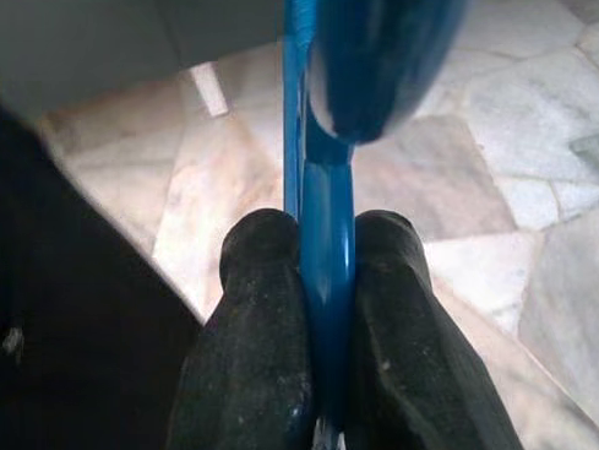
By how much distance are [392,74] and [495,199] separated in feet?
2.753

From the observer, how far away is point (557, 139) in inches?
34.49

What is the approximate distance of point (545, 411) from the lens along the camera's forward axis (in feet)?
2.211

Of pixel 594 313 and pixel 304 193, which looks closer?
pixel 304 193

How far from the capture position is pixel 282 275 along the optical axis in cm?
7.4

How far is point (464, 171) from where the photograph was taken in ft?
2.865

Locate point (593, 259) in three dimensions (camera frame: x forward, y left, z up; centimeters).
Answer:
(76.8, -44.2, -5.1)

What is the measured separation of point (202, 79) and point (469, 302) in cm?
62.1

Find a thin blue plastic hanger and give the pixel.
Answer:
(322, 231)

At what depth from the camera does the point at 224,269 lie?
0.085 metres

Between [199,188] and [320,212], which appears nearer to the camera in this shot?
[320,212]

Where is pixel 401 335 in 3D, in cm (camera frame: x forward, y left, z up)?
(6.4, -1.3, -1.4)

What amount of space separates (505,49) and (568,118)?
0.199 m

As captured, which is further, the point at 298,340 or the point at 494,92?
the point at 494,92

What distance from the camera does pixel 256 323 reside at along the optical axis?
2.53 inches

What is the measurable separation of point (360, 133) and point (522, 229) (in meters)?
0.814

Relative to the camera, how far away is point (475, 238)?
2.661 ft

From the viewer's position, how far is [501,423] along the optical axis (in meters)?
0.059
